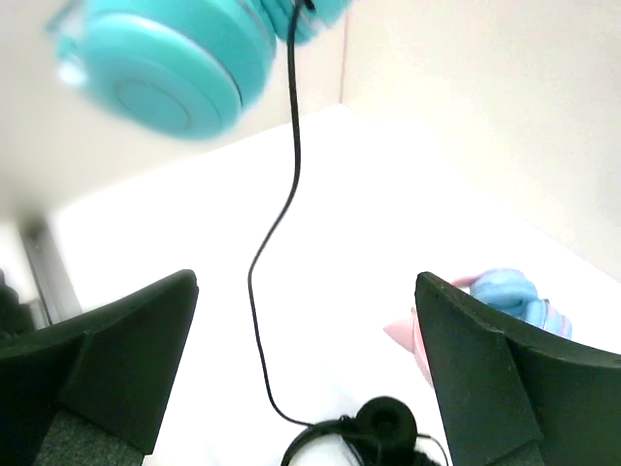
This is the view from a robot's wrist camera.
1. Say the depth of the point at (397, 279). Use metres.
Roughly 0.598 m
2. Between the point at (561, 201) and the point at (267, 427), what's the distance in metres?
Roughly 0.566 m
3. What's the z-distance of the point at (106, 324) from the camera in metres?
Roughly 0.089 m
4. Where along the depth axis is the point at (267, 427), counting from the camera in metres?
Roughly 0.444 m
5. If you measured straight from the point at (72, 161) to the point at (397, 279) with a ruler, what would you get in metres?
Roughly 0.579 m
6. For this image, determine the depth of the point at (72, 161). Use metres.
Roughly 0.641 m
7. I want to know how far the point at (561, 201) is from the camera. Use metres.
Roughly 0.622 m
